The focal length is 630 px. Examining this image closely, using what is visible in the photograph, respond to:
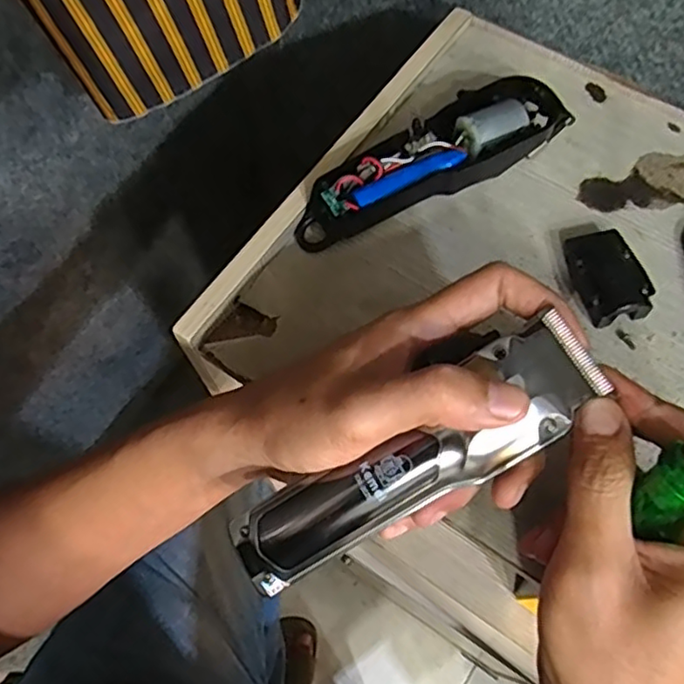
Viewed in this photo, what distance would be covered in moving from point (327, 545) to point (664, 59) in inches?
15.15

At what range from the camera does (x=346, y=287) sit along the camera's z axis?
1.200 ft

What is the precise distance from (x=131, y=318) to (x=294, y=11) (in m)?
0.47

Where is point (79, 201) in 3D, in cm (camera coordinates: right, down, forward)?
(-24.0, -12.8, 57.7)

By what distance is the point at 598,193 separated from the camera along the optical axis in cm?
38.2

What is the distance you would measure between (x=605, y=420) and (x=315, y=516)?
0.13 m

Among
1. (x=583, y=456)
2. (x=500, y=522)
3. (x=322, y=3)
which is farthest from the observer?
(x=322, y=3)

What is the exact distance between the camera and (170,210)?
2.310 feet

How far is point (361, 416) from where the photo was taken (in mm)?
240

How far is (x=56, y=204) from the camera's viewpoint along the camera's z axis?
1.812ft

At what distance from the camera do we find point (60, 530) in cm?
32.0

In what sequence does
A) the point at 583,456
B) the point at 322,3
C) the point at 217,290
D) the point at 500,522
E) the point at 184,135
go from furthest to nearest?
1. the point at 184,135
2. the point at 322,3
3. the point at 217,290
4. the point at 500,522
5. the point at 583,456

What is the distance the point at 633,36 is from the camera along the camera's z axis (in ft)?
1.38

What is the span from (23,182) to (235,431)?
35.3 cm

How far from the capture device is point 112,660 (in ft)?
1.74

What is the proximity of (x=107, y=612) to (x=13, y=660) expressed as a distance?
12.7 centimetres

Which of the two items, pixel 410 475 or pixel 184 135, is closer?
pixel 410 475

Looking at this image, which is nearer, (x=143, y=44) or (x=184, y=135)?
(x=143, y=44)

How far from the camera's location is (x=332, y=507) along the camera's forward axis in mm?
271

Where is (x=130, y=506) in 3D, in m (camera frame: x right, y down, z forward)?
(-0.105, 0.081, 0.313)

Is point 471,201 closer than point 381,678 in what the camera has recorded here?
Yes

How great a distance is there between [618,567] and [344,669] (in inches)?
39.26

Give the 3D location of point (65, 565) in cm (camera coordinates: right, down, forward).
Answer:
(-14.4, 11.7, 33.0)
